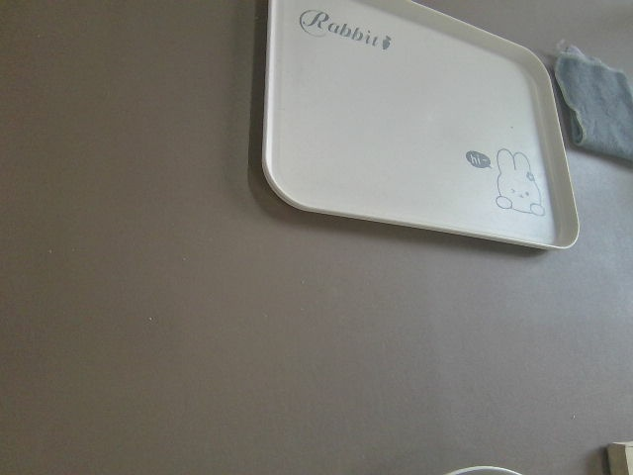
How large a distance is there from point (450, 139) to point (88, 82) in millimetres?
285

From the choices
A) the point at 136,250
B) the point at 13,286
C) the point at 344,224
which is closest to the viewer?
the point at 13,286

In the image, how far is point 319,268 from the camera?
0.314 m

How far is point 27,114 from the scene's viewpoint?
0.865ft

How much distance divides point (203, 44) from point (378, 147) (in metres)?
0.151

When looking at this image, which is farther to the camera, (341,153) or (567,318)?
(567,318)

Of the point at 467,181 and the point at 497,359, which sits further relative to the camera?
the point at 467,181

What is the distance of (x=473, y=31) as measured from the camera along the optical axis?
0.450 metres

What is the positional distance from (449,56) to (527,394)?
30.6cm

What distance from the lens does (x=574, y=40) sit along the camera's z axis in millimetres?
545

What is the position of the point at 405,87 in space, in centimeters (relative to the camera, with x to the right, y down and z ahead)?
(7.6, -13.2, 39.9)

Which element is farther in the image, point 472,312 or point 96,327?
point 472,312

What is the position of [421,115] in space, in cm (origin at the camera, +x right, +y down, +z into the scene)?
(9.1, -10.8, 39.8)

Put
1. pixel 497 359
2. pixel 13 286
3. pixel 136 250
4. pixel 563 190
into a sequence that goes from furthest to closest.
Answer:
pixel 563 190 > pixel 497 359 > pixel 136 250 > pixel 13 286

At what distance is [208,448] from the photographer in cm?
25.3

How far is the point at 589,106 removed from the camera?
0.499 metres

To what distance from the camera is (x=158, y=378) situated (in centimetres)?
25.3

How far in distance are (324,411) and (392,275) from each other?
10.8 centimetres

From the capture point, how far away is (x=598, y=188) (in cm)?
48.1

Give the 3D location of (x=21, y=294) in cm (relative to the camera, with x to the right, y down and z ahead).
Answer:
(-15.3, 2.8, 23.7)

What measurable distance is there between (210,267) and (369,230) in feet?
0.402

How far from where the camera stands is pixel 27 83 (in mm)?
269

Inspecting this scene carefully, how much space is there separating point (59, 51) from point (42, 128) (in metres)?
0.054
